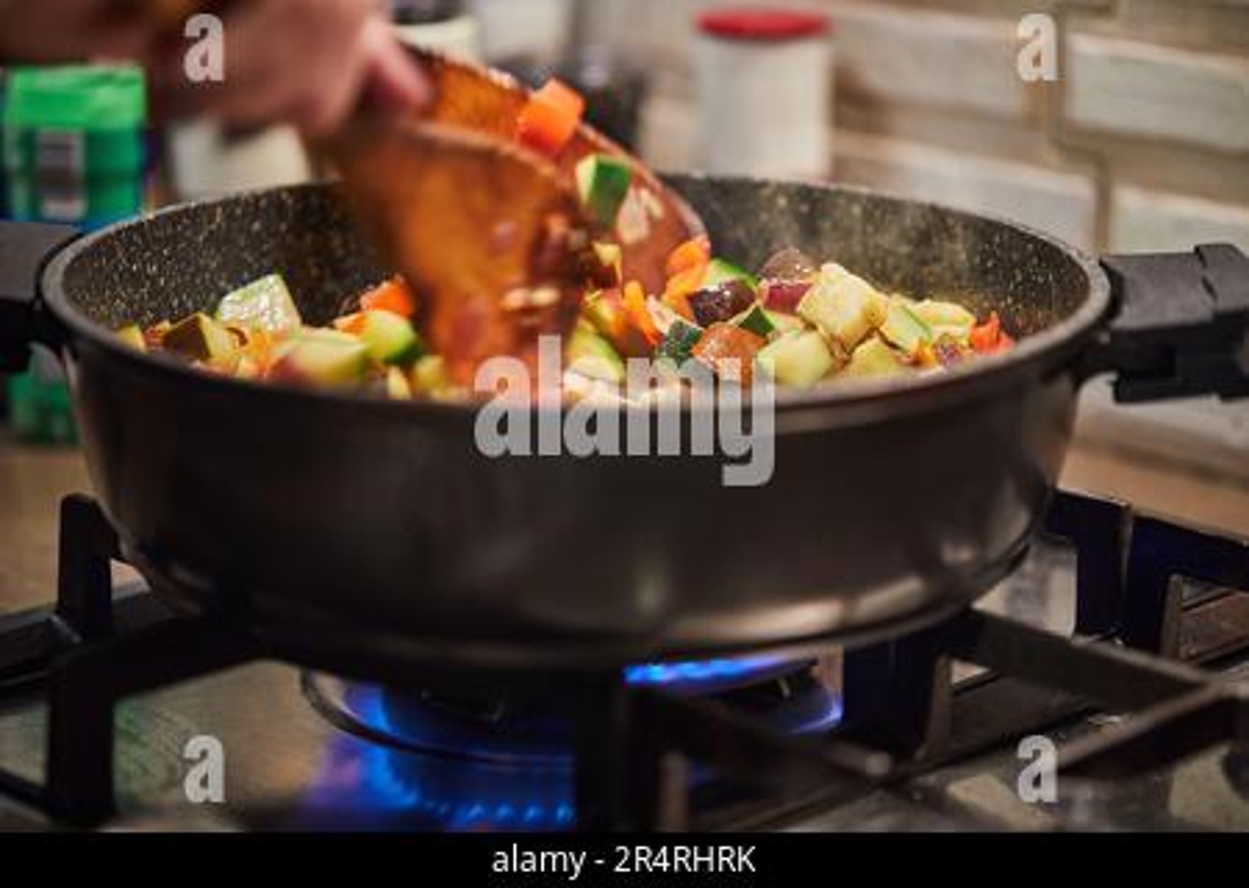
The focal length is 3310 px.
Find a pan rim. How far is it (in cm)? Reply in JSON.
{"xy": [789, 398], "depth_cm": 79.6}
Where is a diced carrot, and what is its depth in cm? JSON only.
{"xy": [550, 117], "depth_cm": 95.7}
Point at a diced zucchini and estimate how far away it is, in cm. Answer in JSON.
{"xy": [323, 359], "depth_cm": 89.4}
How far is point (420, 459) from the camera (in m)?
0.796
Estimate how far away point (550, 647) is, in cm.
81.5
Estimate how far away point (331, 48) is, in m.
0.800
